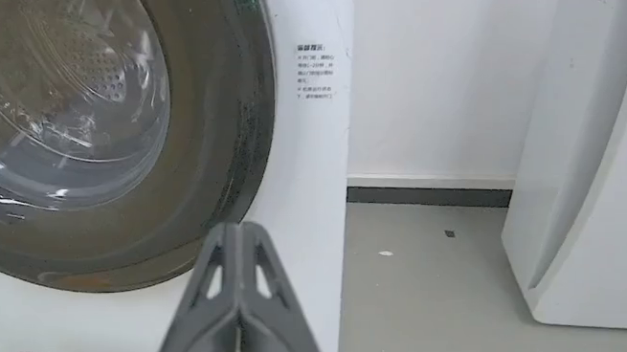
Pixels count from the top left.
<question>Compared with point (124,223), is point (369,145) closer to the camera?
(A) Yes
(B) No</question>
<answer>B</answer>
<question>Compared with point (395,44), is point (571,298) closer to the camera?
(A) No
(B) Yes</question>
<answer>B</answer>
<question>Compared with point (224,41), is point (451,249) closer to the camera?
(A) No
(B) Yes</question>
<answer>A</answer>
<question>Between point (461,115) and point (451,249), what's the distance?
(A) 14 cm
(B) 7 cm
(C) 25 cm</question>
<answer>C</answer>
<question>If I drew a straight line from point (395,44) to point (224,41), how long would it be?
(A) 15 cm
(B) 30 cm
(C) 59 cm
(D) 8 cm</question>
<answer>C</answer>
<question>Checking: how far is point (461,115) from my camera right now?
(A) 43 cm
(B) 96 cm
(C) 9 cm
(D) 20 cm</question>
<answer>B</answer>
